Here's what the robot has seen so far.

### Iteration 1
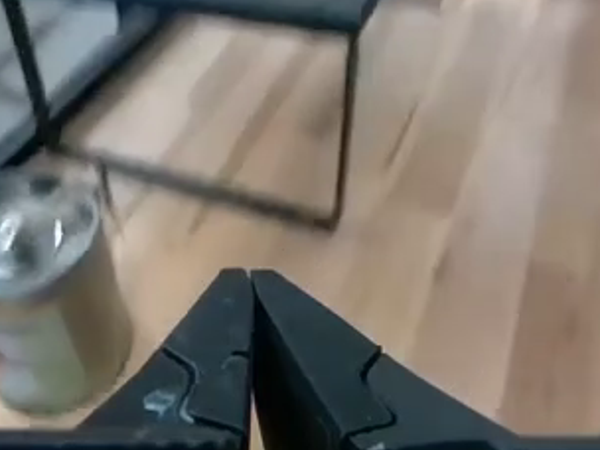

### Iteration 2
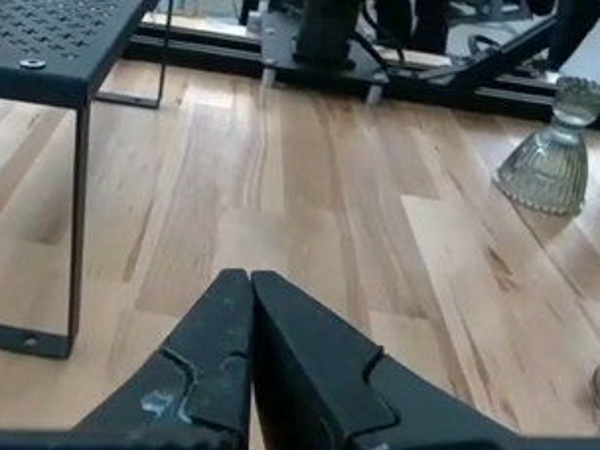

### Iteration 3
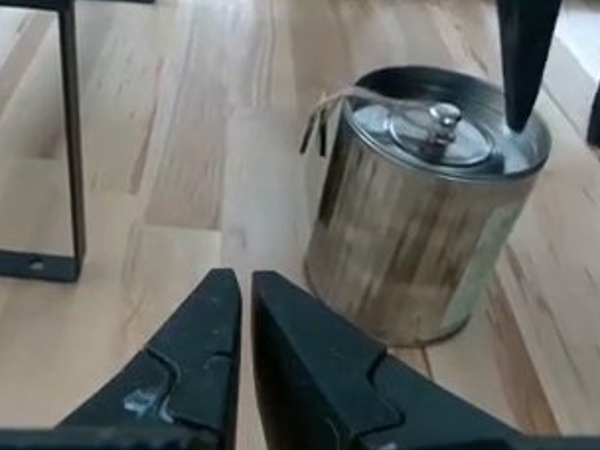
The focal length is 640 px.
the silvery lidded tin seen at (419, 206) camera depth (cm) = 23.6
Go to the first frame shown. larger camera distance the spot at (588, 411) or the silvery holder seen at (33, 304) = spot at (588, 411)
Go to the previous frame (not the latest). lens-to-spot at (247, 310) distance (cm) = 8.9
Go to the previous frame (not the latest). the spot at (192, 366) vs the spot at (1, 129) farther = spot at (1, 129)
